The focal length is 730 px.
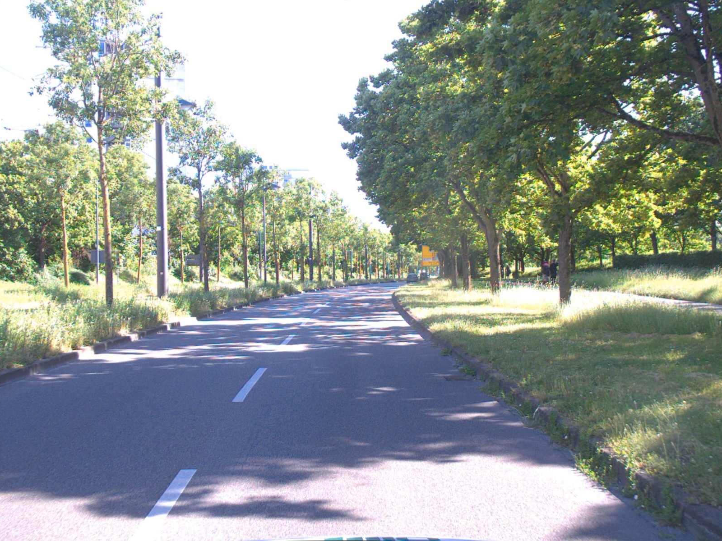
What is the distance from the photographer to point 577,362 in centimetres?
1008

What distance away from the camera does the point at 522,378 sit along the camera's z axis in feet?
30.3

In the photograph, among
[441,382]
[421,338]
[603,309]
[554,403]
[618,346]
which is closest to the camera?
[554,403]

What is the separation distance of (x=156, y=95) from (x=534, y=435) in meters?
14.8

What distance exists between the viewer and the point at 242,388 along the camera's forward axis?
9469 mm

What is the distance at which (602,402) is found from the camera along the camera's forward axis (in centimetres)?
723

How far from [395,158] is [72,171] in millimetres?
17895

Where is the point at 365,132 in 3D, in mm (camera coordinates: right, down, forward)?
(181, -5534, 30608)

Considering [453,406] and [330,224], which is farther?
[330,224]

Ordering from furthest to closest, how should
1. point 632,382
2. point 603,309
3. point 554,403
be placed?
point 603,309 → point 632,382 → point 554,403

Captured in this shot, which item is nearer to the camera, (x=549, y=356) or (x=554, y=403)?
(x=554, y=403)

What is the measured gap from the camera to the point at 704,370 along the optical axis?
28.9 feet

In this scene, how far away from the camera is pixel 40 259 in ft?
221

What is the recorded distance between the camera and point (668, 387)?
25.7ft

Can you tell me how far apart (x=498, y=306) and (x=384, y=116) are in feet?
30.1

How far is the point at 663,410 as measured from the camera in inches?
262

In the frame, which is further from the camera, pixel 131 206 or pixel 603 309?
pixel 131 206

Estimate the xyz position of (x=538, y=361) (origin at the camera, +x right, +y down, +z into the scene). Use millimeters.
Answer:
(2513, 1226, 10402)

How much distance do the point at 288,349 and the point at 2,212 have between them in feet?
184

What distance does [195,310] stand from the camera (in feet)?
75.9

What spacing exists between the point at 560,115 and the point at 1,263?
5748 centimetres

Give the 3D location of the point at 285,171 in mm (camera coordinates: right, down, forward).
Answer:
(-5067, -6273, 48575)

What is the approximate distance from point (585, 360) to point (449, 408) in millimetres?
2786
